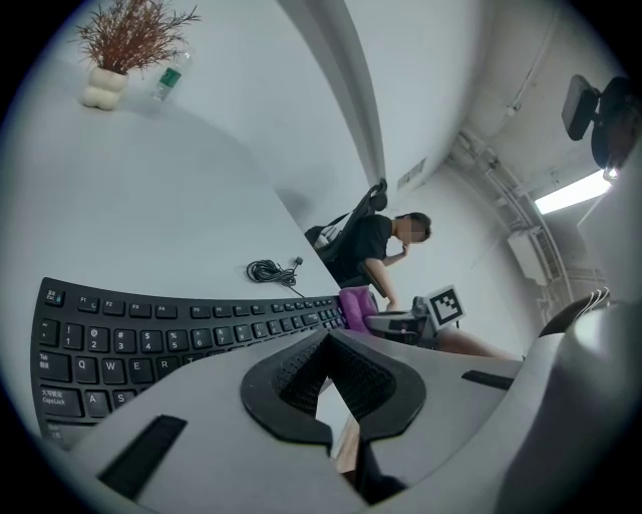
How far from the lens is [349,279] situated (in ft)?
2.837

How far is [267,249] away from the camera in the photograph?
0.269 m

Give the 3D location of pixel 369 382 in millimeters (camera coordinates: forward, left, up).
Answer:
(62, -23, -64)

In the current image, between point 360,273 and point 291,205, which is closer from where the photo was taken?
point 360,273

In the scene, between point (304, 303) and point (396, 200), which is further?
point (396, 200)

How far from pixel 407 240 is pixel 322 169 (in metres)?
0.842

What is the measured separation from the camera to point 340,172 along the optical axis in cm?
125.1

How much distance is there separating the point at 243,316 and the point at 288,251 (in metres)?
0.206

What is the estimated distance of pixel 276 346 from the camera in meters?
0.080

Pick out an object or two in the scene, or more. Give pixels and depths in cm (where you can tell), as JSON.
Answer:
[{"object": "bottle", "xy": [168, 80]}, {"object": "cloth", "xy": [356, 307], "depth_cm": 31.9}]

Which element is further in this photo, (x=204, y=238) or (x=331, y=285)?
(x=331, y=285)

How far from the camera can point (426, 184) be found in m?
2.325

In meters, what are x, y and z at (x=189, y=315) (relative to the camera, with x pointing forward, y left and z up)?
(0.092, 0.107, -0.047)

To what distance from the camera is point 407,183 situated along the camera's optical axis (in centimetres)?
199.7

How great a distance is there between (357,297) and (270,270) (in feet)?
0.687

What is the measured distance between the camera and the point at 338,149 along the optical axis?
101.1 centimetres

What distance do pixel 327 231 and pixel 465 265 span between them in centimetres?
253.9

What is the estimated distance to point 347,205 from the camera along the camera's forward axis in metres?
1.855
